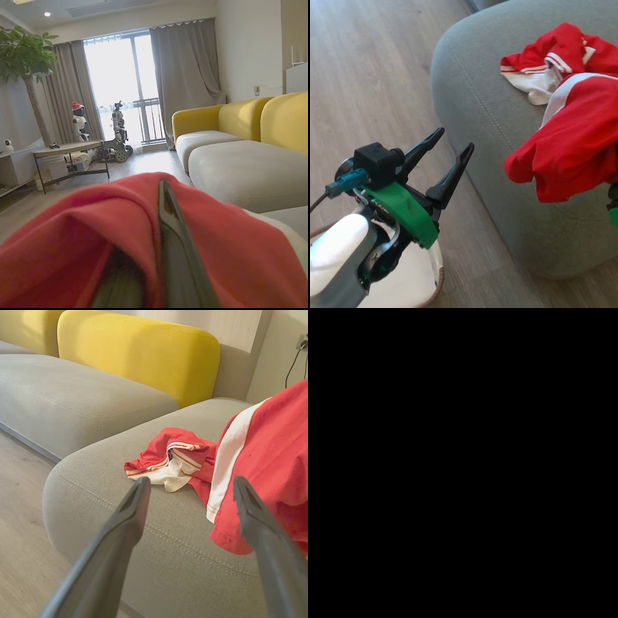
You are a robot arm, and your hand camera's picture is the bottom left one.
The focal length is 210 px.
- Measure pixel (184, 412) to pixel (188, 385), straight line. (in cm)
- Straight-line distance, pixel (184, 412) to pixel (188, 385): 34 centimetres.
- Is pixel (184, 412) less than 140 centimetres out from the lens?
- Yep.
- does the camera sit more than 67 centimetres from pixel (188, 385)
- Yep.
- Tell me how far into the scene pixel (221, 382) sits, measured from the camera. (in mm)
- Along the camera's viewing axis, pixel (221, 382) is 1248 millimetres out.
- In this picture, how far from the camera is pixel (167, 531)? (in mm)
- Seen from the camera, pixel (167, 531) lies at a depth of 361 millimetres.
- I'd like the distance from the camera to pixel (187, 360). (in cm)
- Pixel (187, 360) lies at roughly 102 centimetres from the camera.
